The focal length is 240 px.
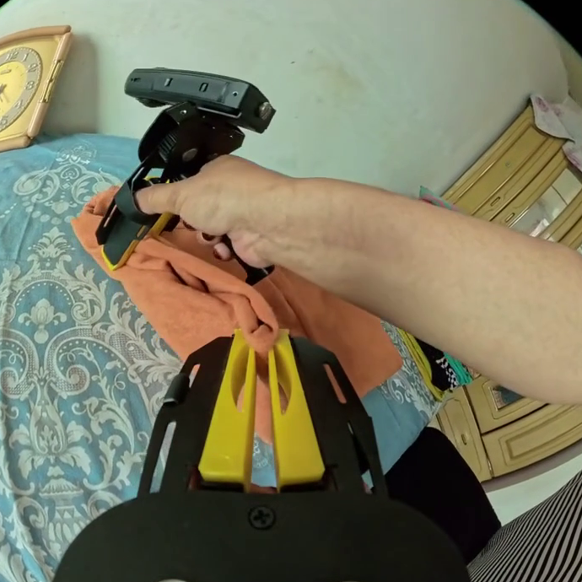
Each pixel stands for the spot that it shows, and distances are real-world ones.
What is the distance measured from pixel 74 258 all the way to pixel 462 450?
2739 millimetres

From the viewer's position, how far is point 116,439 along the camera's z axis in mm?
202

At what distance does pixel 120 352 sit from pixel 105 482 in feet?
0.61

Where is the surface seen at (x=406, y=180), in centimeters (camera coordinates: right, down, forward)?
(86.7, -85.1, 160.2)

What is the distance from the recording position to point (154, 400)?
26.7 cm

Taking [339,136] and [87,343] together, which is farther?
[339,136]

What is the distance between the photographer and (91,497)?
0.13m

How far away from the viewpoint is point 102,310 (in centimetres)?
30.0

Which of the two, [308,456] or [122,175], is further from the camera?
[122,175]

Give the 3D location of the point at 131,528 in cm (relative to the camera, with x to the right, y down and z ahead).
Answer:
(-3.7, 5.4, 2.7)

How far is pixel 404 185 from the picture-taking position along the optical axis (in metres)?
1.64

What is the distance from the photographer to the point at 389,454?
44.9 cm

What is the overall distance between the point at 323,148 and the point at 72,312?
1315 millimetres

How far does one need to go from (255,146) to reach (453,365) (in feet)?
3.99

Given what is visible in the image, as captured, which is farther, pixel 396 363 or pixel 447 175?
pixel 447 175

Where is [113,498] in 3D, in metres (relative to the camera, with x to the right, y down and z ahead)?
(-0.204, 0.231, 0.149)

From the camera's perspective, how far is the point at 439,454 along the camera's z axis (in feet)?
1.61

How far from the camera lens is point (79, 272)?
1.025 ft

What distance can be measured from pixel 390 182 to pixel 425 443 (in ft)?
5.30

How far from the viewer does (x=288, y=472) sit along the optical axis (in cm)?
5.5

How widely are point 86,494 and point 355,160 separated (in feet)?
5.52

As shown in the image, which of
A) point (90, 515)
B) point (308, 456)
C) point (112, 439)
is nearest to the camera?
point (308, 456)

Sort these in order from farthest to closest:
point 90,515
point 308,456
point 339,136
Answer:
1. point 339,136
2. point 90,515
3. point 308,456
